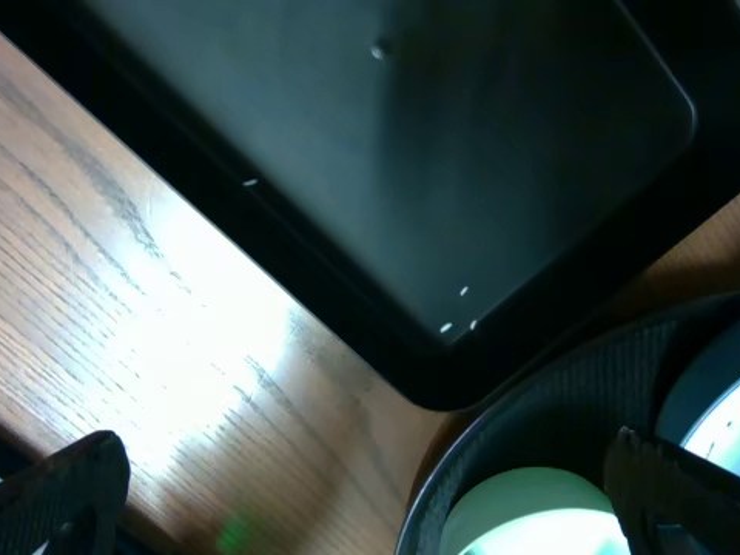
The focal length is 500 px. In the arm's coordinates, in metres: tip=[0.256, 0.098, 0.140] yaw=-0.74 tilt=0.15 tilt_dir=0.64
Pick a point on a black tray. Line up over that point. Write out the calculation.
Black tray: at (437, 148)
Going straight down, the gripper lands at: (357, 251)
Error right in the picture ≈ 0.036 m
Error up in the picture ≈ 0.049 m
Picture right, in the arm's axes = (cos(yaw), sin(yaw)) = (cos(-0.74), sin(-0.74)) = (0.738, -0.674)
Picture up, in the arm's axes = (-sin(yaw), cos(yaw)) = (0.674, 0.738)
Move = error right × picture right + error up × picture up = 0.036 × (0.738, -0.674) + 0.049 × (0.674, 0.738) = (0.060, 0.012) m
New position = tip + move = (0.256, 0.098) + (0.060, 0.012) = (0.316, 0.110) m
Length of the move = √(0.060² + 0.012²) = 0.061 m
Lined up before moving (within 0.02 m)? 0.061 ≥ 0.02, so no
